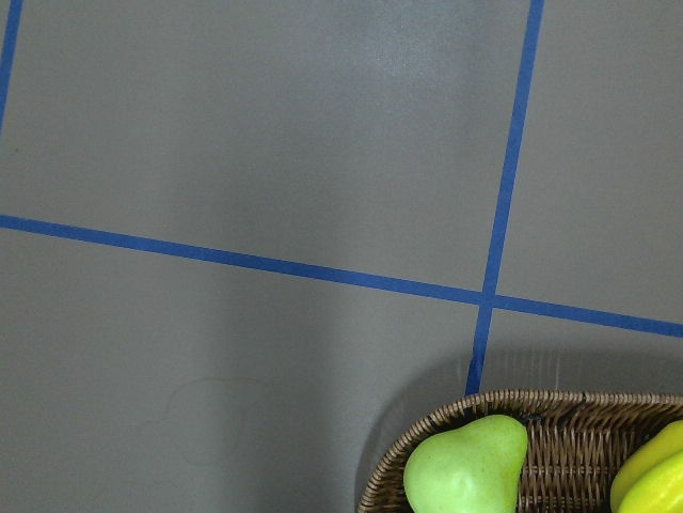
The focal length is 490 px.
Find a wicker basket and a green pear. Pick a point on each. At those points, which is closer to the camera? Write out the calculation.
Wicker basket: pixel (584, 433), depth ≈ 36.3 cm
Green pear: pixel (463, 470), depth ≈ 30.8 cm
Compare the depths: 30.8 < 36.3
Closer to the camera: green pear
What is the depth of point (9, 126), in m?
0.387
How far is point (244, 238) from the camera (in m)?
0.380
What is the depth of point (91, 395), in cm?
38.7
